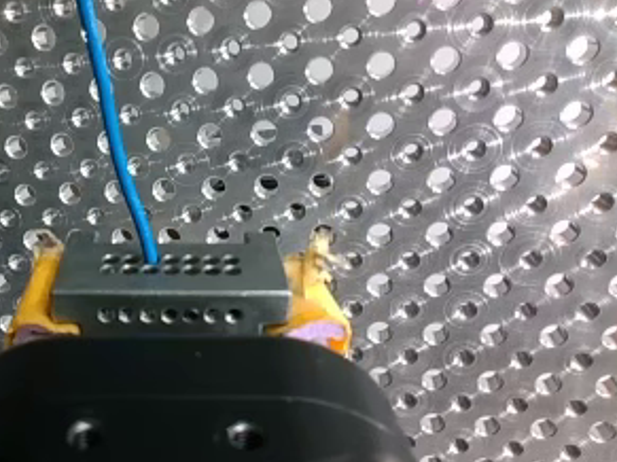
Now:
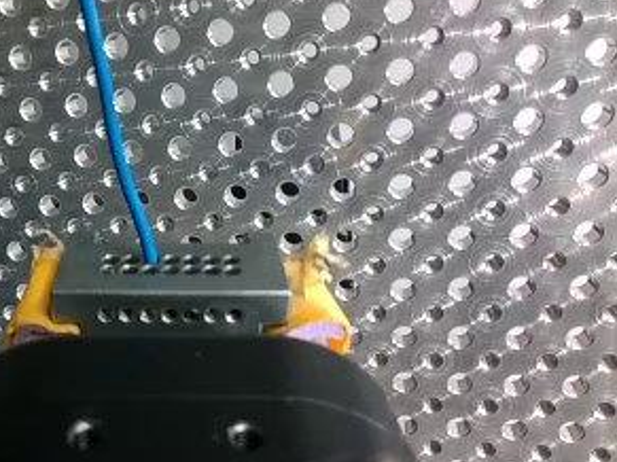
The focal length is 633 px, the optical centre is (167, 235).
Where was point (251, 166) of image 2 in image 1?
[230, 159]
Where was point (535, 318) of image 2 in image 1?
[510, 316]
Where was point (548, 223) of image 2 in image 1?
[524, 221]
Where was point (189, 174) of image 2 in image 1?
[168, 166]
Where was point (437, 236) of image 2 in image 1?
[415, 232]
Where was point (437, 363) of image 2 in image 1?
[412, 359]
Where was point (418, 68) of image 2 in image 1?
[399, 63]
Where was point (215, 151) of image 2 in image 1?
[194, 143]
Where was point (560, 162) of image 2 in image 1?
[539, 160]
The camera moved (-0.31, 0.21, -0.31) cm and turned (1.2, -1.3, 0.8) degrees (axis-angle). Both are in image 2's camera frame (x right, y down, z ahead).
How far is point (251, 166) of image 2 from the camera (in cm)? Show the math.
In image 1: (230, 159)
Lens distortion: small
Corrected for the turn = (230, 159) rotated by (-1.2, 1.3, -0.8) degrees = (243, 171)
Parallax in x = 243 − 251 = -8 px, too small to triangulate
Depth by eye ≈ 24.1 cm
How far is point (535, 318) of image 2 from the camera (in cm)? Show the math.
In image 1: (510, 316)
Lens distortion: small
Corrected for the turn = (510, 316) rotated by (-1.2, 1.3, -0.8) degrees = (531, 326)
Parallax in y = 326 − 318 = 8 px, too small to triangulate
Depth by eye ≈ 23.2 cm
